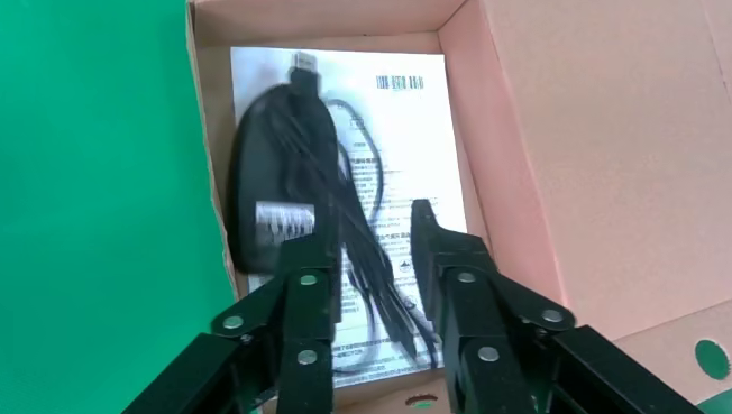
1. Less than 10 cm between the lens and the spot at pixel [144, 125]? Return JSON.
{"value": false}
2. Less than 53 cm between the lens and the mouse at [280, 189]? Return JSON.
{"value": true}
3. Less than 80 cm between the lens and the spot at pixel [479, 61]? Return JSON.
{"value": true}
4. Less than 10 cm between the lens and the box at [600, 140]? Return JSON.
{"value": false}
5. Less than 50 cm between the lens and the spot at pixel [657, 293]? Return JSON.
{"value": true}
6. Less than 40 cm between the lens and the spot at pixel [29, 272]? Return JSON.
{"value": true}
